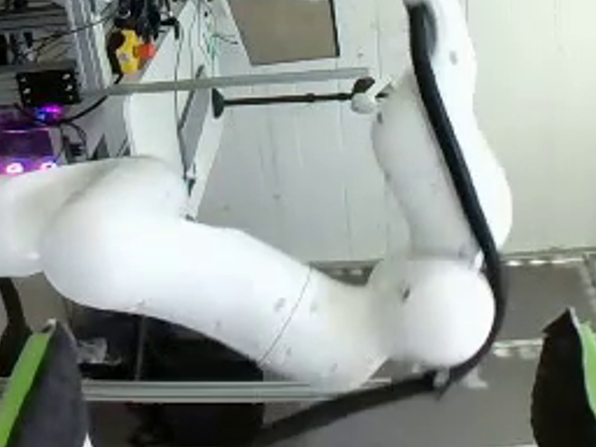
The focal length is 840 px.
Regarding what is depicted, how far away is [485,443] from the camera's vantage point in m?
3.35

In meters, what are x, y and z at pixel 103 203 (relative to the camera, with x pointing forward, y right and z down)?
(0.766, -0.179, -0.016)

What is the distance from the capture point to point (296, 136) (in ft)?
12.46

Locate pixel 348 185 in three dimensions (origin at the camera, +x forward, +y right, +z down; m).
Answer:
(3.932, 0.234, -0.176)

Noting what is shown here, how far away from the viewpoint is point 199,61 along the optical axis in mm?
2652

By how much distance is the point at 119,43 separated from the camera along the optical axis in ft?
6.39

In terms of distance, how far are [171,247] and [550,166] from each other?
3403 millimetres

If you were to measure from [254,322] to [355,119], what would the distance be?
9.941 feet

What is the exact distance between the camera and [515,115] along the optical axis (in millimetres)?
3756

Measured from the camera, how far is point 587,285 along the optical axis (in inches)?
161.02

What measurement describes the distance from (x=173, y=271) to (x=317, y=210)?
10.693 ft

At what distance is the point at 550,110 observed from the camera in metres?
3.72

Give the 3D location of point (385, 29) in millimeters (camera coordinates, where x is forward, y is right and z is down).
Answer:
(3474, 371, -811)

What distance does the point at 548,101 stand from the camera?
3.70 meters

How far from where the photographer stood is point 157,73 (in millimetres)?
2161
